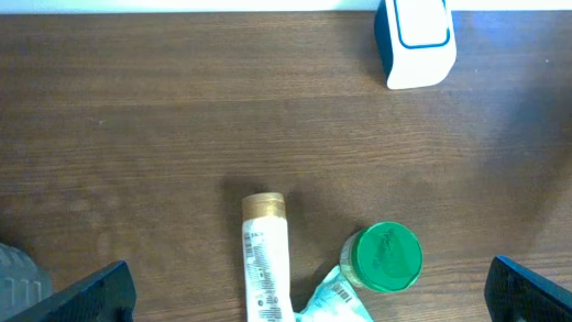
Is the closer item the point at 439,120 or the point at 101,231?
the point at 101,231

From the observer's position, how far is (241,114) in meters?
0.470

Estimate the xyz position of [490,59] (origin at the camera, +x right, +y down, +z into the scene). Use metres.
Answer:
(0.316, -0.157, 0.524)

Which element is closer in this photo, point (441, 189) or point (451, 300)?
point (451, 300)

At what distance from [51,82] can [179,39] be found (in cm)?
16.9

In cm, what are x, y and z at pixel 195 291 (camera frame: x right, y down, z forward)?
(-9.8, 14.2, 39.8)

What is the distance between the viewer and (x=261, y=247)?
1.221ft

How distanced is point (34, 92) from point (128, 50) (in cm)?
12.3

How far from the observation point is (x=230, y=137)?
1.506 ft

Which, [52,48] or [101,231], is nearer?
[101,231]

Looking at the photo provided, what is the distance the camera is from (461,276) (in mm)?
416

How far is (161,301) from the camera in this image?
392 millimetres

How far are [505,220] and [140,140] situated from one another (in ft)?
1.555

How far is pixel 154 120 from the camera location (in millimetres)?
461

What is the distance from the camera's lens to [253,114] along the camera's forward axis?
0.471 m

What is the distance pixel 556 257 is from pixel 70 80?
660mm

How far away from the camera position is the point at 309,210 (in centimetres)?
43.4
